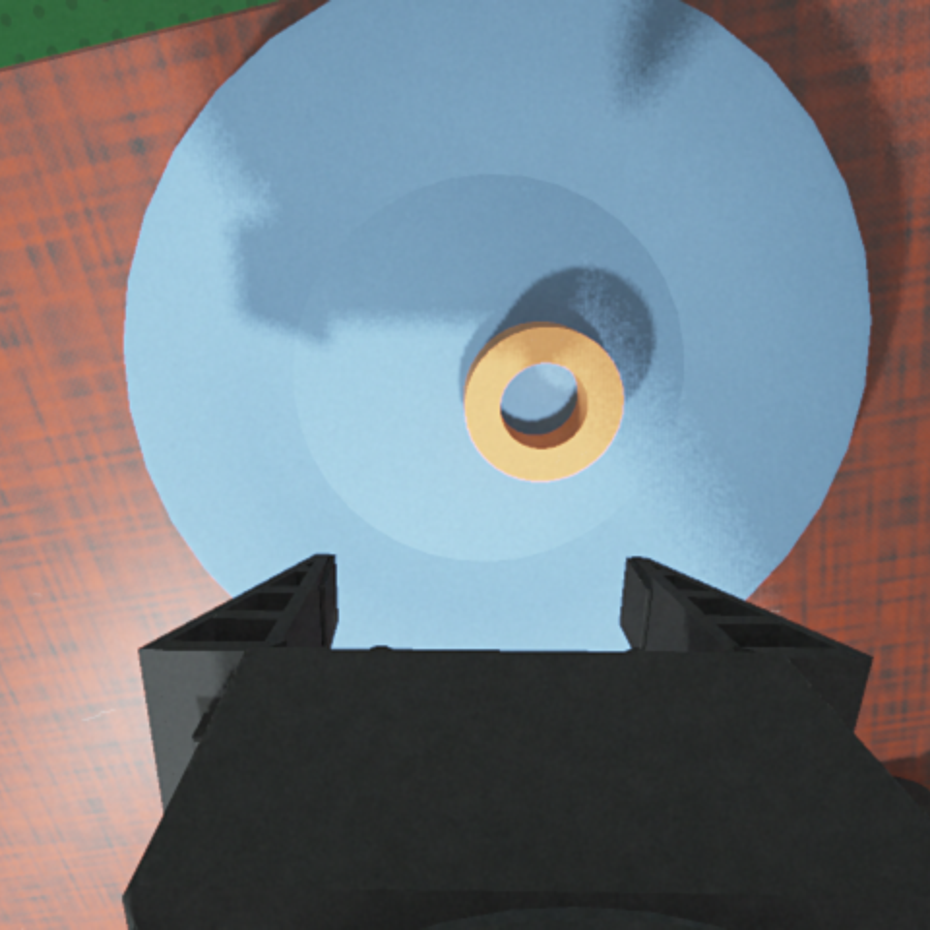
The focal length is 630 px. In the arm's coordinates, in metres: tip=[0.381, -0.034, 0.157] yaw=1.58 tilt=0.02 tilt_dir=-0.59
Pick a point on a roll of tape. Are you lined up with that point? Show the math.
Roll of tape: pixel (566, 438)
Spot straight below the gripper: (463, 437)
Gap right in the picture ≈ 0.038 m
Gap up in the picture ≈ 0.005 m
Picture right, in the arm's axes = (cos(yaw), sin(yaw)) = (cos(1.58), sin(1.58)) = (-0.009, 1.000)
Picture up, in the arm's axes = (-sin(yaw), cos(yaw)) = (-1.000, -0.009)
Move = gap right × picture right + gap up × picture up = 0.038 × (-0.009, 1.000) + 0.005 × (-1.000, -0.009) = (-0.005, 0.038) m
Goal = tip + move = (0.381, -0.034) + (-0.005, 0.038) = (0.376, 0.004) m
Distance to move = √((-0.005)² + 0.038²) = 0.038 m
Lined up (within 0.02 m)? 0.038 ≥ 0.02, so no
